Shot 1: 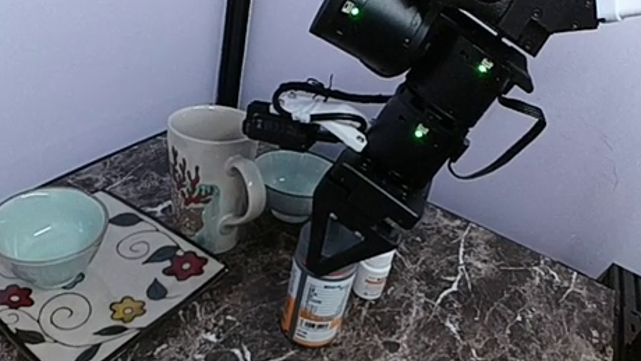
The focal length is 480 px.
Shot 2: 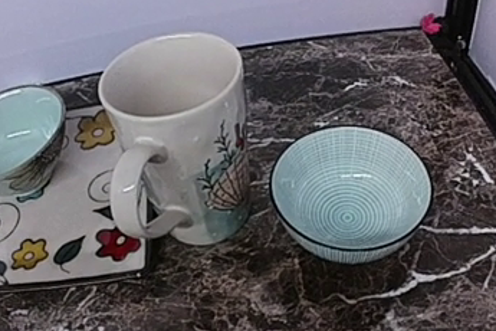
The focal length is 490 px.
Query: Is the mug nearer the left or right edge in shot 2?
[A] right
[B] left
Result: B
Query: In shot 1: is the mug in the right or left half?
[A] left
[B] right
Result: A
